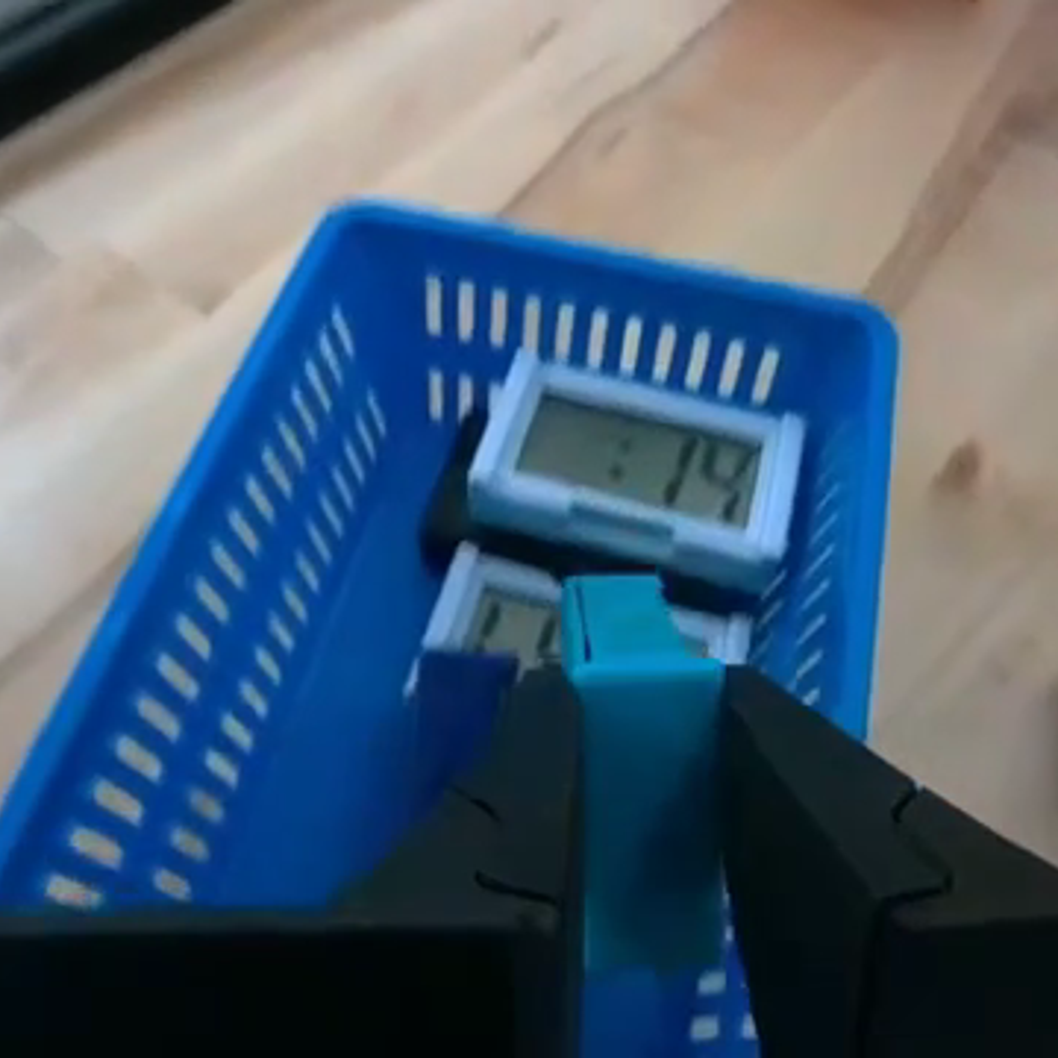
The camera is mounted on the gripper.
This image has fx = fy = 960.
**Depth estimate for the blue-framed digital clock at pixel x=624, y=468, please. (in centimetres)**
19.1 centimetres.

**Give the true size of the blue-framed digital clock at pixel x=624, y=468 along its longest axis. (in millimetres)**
62 millimetres.

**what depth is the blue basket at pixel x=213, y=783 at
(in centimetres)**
16.9 centimetres.

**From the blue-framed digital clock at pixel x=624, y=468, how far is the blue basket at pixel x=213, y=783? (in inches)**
3.8 inches.

